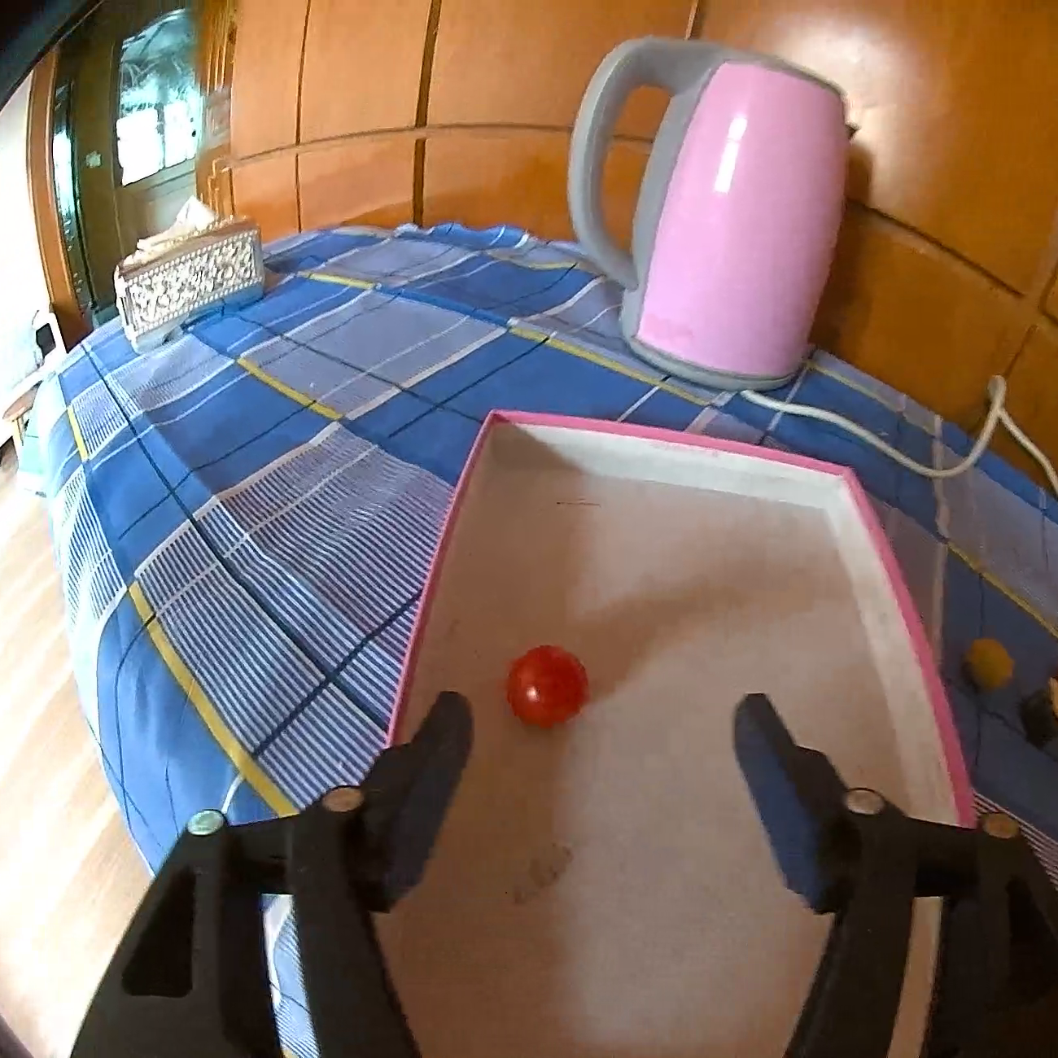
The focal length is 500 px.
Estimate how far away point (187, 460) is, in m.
0.214
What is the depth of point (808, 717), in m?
0.171
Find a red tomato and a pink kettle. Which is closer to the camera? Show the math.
Red tomato: pixel (548, 681), depth ≈ 14.6 cm
Pink kettle: pixel (724, 269), depth ≈ 26.2 cm
Compare the depths: 14.6 < 26.2
Answer: red tomato
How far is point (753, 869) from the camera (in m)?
0.132
